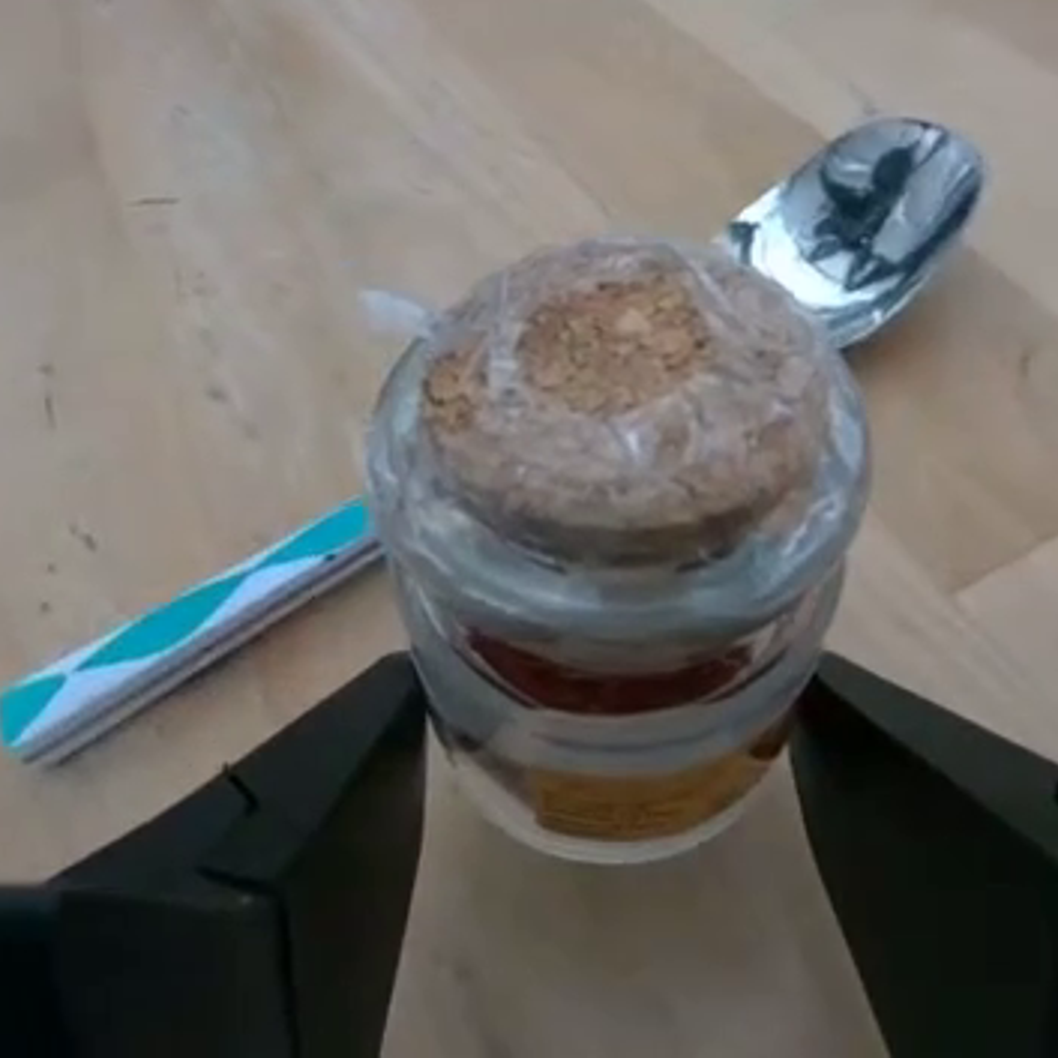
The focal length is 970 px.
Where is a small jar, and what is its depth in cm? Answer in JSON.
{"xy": [615, 445], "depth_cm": 7.3}
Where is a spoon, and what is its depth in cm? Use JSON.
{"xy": [849, 232], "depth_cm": 15.9}
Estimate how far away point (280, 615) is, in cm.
15.1
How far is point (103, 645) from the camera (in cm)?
14.4
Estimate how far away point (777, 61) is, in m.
0.222
